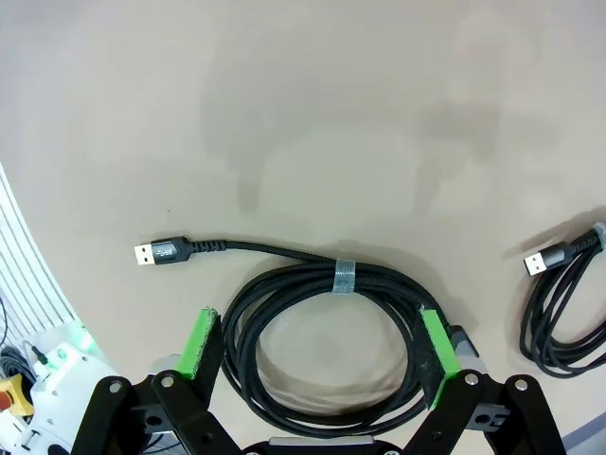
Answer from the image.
straight-line distance pixel (350, 148) to the USB plug seen at (156, 254) (metres) ... 0.125
the USB plug seen at (156, 254) range from camera (metres) ... 0.188
pixel (557, 212)-to-pixel (128, 347) depth gap (metres) ... 0.051
pixel (557, 212) to pixel (138, 408) dist (metres) ... 0.240
farther of pixel (350, 148) and pixel (138, 408) ... pixel (350, 148)
measured depth of pixel (469, 38) (metres) ... 0.144
pixel (104, 178) camera range (metres) ... 0.180
range to pixel (236, 365) (metres) ... 0.211
